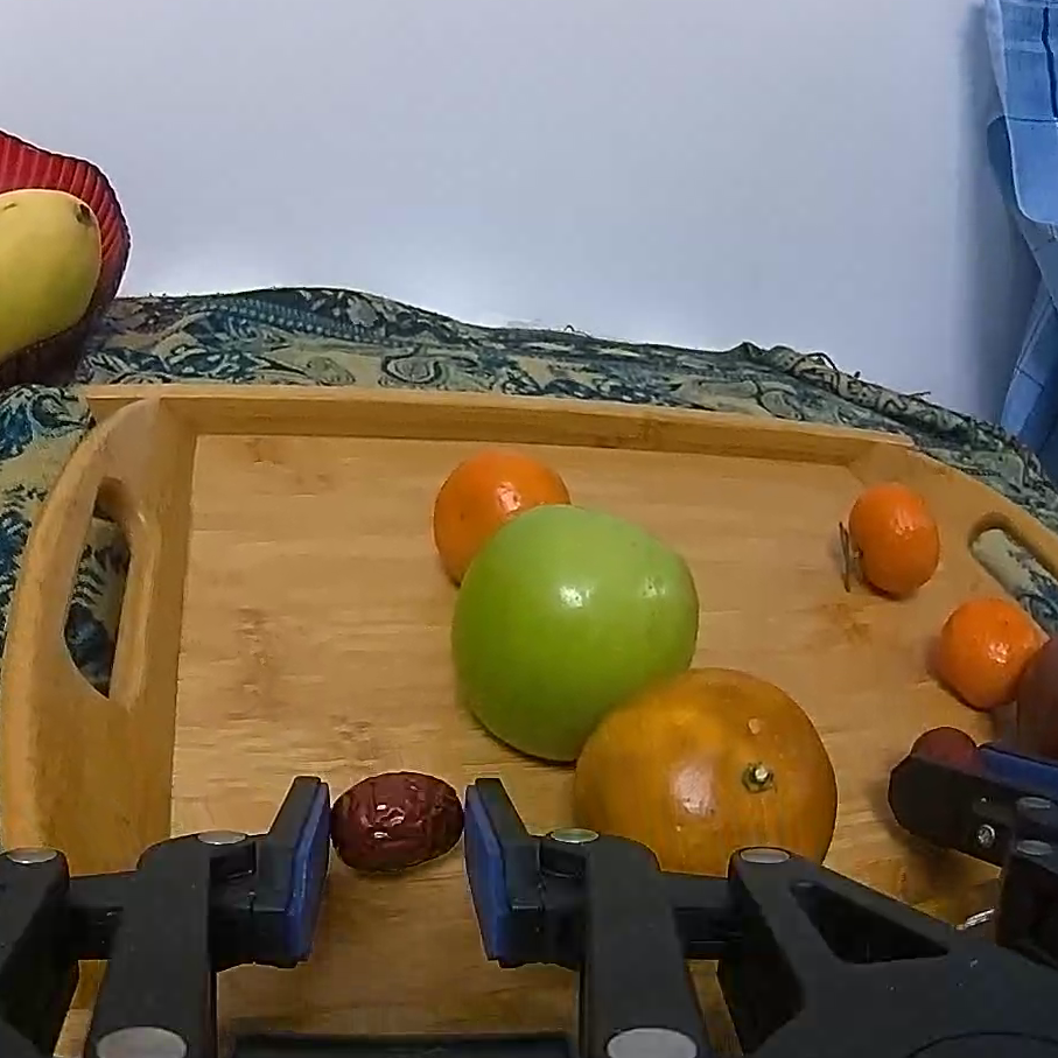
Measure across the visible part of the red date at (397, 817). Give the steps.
Actual size ≈ 2.2 cm
Opposite edges: (397, 771), (397, 875)
Apparent size = 875 - 771 = 104 px
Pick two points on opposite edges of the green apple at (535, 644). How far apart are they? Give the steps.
Actual size ≈ 6.0 cm
Opposite edges: (463, 704), (660, 542)
Apparent size = √((660 - 463)² + (704 - 542)²) = 255 px
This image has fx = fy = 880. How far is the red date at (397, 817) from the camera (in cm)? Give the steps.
Depth = focal length × actual size / apparent size = 880 × 2.2 / 104 = 18.6 cm
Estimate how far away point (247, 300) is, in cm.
47.0
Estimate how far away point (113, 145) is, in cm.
54.2
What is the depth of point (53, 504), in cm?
21.6
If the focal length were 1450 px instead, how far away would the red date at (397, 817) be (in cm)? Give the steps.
Depth = focal length × actual size / apparent size = 1450 × 2.2 / 104 = 30.7 cm
